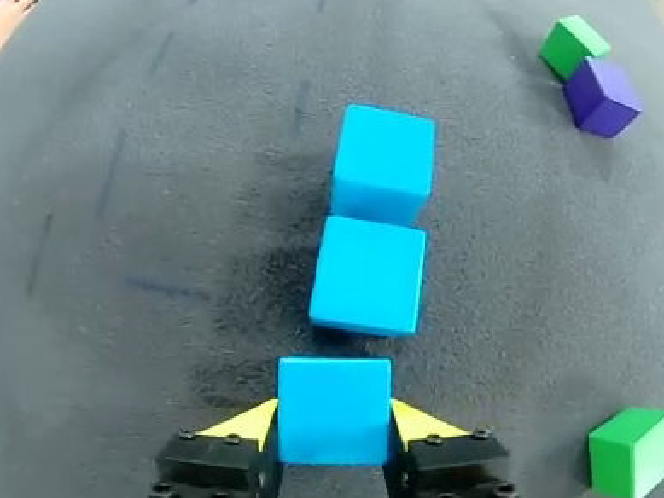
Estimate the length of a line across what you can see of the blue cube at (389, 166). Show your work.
Physical size: about 3.1 cm
Opposite edges: (337, 158), (433, 174)
Size in pixels = sqrt((433 - 337)^2 + (174 - 158)^2) = 97 px
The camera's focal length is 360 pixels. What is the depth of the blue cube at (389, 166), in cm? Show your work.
Distance from the camera = focal length * physical size / size in pixels = 360 * 3.1 / 97 = 11.5 cm
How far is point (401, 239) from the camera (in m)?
0.104
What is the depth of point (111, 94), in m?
0.150
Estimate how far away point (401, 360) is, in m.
0.124
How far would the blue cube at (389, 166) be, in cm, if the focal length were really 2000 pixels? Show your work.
Distance from the camera = focal length * physical size / size in pixels = 2000 * 3.1 / 97 = 63.9 cm
